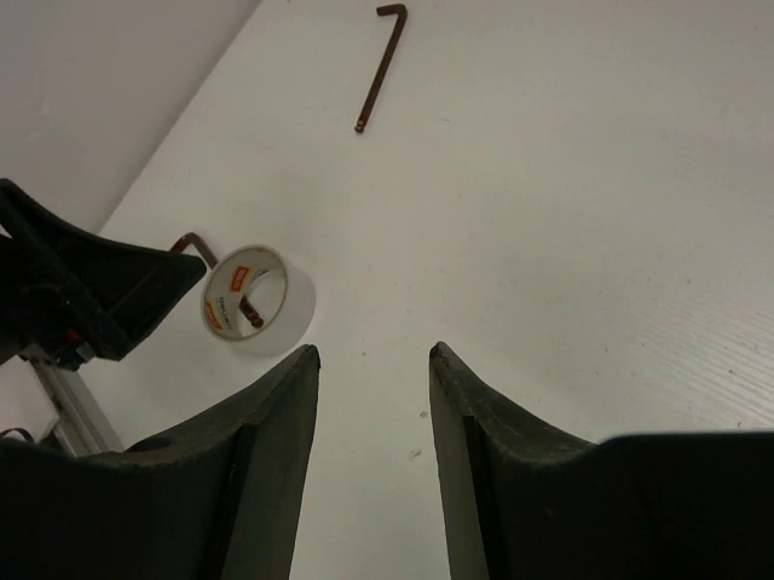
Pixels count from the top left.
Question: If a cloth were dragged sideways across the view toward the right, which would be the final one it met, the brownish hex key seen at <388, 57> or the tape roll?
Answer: the brownish hex key

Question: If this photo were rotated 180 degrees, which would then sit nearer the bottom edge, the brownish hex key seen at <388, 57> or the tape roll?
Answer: the brownish hex key

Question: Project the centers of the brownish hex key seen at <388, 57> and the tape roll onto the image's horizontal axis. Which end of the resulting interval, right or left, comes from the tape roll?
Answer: left

